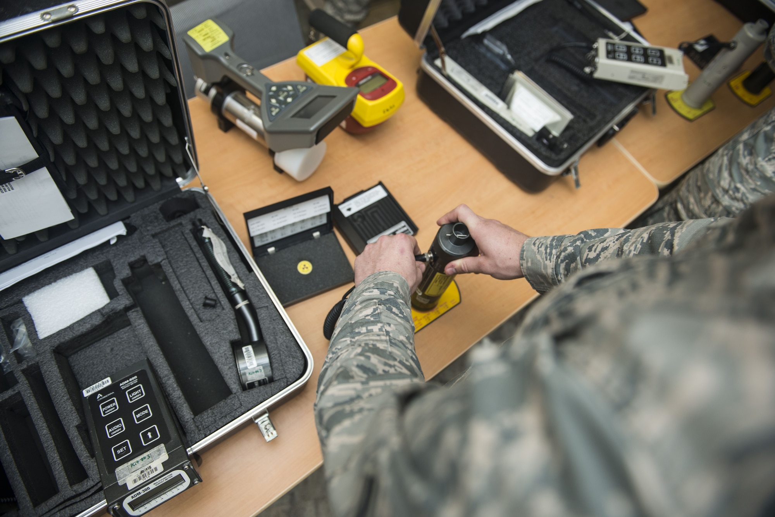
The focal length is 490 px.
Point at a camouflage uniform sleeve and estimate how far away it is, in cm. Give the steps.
Position in the image: (364, 362)
Opposite edges: (327, 469), (396, 274)
Size in pixels = sqrt((396 - 327)^2 + (469 - 274)^2) = 207 px
Physical size ≈ 23.5 cm
Distance = focal length * physical size / size in pixels = 490 * 23.5 / 207 = 55.6 cm
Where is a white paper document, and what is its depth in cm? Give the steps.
Position in the image: (288, 220)
Opposite edges: (250, 234), (330, 205)
Size in pixels = sqrt((330 - 250)^2 + (234 - 205)^2) = 85 px
Physical size ≈ 14.5 cm
Distance = focal length * physical size / size in pixels = 490 * 14.5 / 85 = 83.6 cm
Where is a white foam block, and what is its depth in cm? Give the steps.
Position in the image: (65, 302)
Opposite edges: (32, 318), (101, 283)
Size in pixels = sqrt((101 - 32)^2 + (318 - 283)^2) = 77 px
Physical size ≈ 11.4 cm
Distance = focal length * physical size / size in pixels = 490 * 11.4 / 77 = 72.5 cm
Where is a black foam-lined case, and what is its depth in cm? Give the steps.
Position in the image: (301, 251)
Opposite edges: (286, 200), (314, 295)
Size in pixels = sqrt((314 - 286)^2 + (295 - 200)^2) = 99 px
Physical size ≈ 17.2 cm
Distance = focal length * physical size / size in pixels = 490 * 17.2 / 99 = 85.1 cm
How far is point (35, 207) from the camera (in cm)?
68.1
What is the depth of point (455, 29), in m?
1.062
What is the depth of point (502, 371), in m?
0.369
